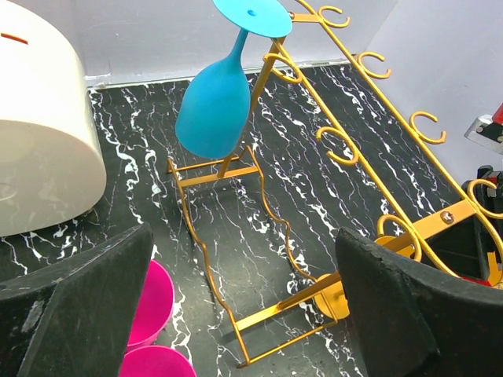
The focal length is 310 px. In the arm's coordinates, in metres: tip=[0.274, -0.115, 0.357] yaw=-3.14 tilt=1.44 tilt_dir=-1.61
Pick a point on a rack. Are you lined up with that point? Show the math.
Rack: at (325, 286)
Where the gripper would land if lowered straight down: (172, 329)
Gap right in the image ≈ 0.146 m
Gap up in the image ≈ 0.030 m
Image right, in the arm's axes = (cos(yaw), sin(yaw)) = (cos(-3.14), sin(-3.14)) = (-1.000, -0.002)
Image up, in the arm's axes = (-sin(yaw), cos(yaw)) = (0.002, -1.000)
Move = gap right × image right + gap up × image up = 0.146 × (-1.000, -0.002) + 0.030 × (0.002, -1.000) = (-0.146, -0.030) m
Target = tip + move = (0.274, -0.115) + (-0.146, -0.030) = (0.128, -0.145) m
Distance to move = √((-0.146)² + (-0.030)²) = 0.149 m
Lined up (within 0.02 m)? 0.149 ≥ 0.02, so no
